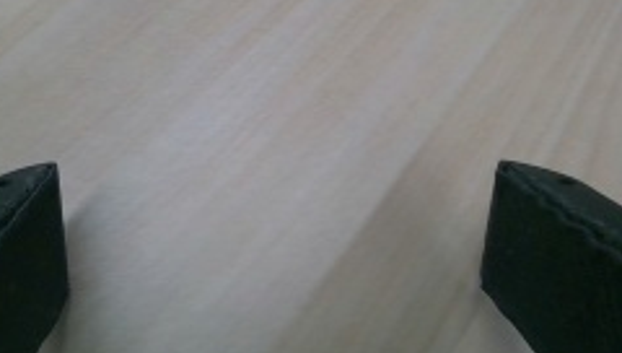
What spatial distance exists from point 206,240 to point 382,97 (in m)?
0.051

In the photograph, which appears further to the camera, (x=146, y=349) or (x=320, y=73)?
(x=320, y=73)

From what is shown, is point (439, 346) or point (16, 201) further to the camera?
point (439, 346)

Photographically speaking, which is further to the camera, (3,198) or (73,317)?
(73,317)

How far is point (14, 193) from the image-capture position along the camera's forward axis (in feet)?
0.239

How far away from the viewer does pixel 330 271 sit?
0.110m

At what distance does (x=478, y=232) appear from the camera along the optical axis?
120 millimetres

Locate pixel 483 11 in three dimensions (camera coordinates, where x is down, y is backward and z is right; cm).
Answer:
(-4.0, -14.4, 4.1)

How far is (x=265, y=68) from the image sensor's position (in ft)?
0.410

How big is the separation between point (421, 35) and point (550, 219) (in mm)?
67

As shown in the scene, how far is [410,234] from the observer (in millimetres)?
116

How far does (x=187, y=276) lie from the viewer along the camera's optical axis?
10.3 cm

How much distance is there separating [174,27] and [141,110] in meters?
0.023

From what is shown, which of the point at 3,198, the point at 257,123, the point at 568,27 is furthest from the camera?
the point at 568,27

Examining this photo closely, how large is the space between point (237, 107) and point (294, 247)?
0.106 feet

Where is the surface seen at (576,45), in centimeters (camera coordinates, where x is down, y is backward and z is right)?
(-3.2, -14.5, 6.3)

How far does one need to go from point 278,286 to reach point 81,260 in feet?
0.122

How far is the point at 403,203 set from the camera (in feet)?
0.390

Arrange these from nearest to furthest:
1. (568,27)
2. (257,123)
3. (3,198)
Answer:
(3,198), (257,123), (568,27)

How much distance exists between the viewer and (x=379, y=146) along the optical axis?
0.123m

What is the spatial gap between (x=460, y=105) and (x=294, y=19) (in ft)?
0.138

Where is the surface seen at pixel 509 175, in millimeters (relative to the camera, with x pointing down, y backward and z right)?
(0, -92, 30)

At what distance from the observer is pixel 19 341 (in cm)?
7.0
